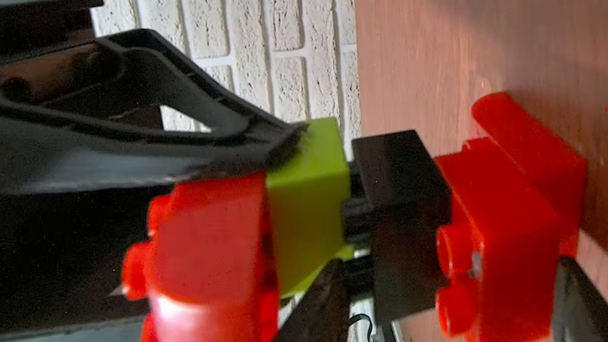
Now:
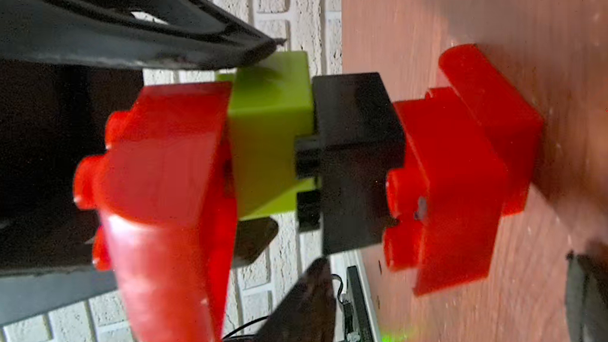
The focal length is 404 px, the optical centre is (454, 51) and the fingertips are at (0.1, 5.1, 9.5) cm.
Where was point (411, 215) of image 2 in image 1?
[466, 273]
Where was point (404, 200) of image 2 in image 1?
[457, 258]
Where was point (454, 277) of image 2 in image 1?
[517, 336]
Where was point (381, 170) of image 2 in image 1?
[429, 228]
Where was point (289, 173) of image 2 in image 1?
[336, 240]
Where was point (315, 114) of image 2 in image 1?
[355, 177]
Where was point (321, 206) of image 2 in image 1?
[374, 271]
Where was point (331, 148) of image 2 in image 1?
[378, 211]
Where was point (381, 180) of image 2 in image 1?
[431, 239]
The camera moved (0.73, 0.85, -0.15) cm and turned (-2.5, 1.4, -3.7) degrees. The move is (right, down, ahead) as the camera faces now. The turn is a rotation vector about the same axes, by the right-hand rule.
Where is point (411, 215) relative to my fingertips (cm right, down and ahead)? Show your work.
Match in image 1: (466, 273)
Lens distortion: small
With the camera's turn undone = (466, 273) rotated by (2.5, -1.4, 3.7) degrees = (443, 251)
Disparity in y = 251 - 215 = 36 px
Pixels from centre = 251 - 51 = 200 px
Depth = (focal length × move down - pixels from centre × move ahead) / disparity = (404 × 0.85 - 200 × (-0.15)) / 36 = (343.4 - (-30)) / 36 = 373.4 / 36 = 10.4 cm
Right of the camera ≈ -1.1 cm
Down from the camera ≈ 4.0 cm
From the fingertips = (right, down, depth) - fingertips = (-1.1, 4.0, 10.4) - (0.1, 5.1, 9.5) = (-1.2, -1.1, 0.9) cm
Between the fingers? maybe
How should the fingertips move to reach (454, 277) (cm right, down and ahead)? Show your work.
Match in image 1: (517, 336)
Lens distortion: small
With the camera's turn undone = (517, 336) rotated by (2.5, -1.4, 3.7) degrees = (488, 313)
Disparity in y = 313 - 277 = 36 px
Pixels from centre = 313 - 51 = 262 px
Depth = (focal length × move down - pixels from centre × move ahead) / disparity = (404 × 0.85 - 262 × (-0.15)) / 36 = (343.4 - (-39.3)) / 36 = 382.7 / 36 = 10.6 cm
Right of the camera ≈ 0.0 cm
Down from the camera ≈ 5.5 cm
From the fingertips = (right, down, depth) - fingertips = (0.0, 5.5, 10.6) - (0.1, 5.1, 9.5) = (-0.1, 0.4, 1.1) cm
Between the fingers? maybe
